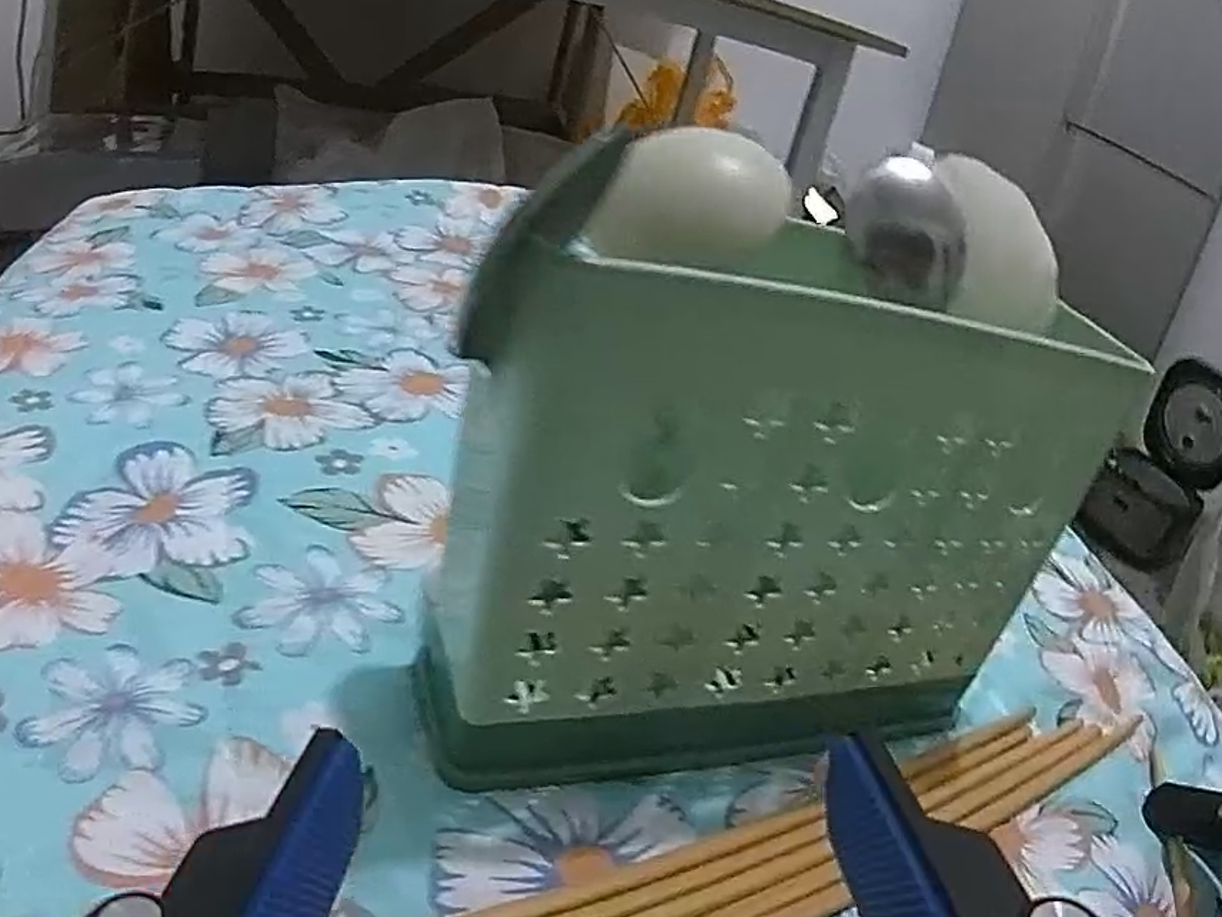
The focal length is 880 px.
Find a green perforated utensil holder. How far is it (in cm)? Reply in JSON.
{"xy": [744, 517], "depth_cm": 19.4}
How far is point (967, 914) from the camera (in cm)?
7.7
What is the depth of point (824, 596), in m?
0.22
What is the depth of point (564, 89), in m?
1.70
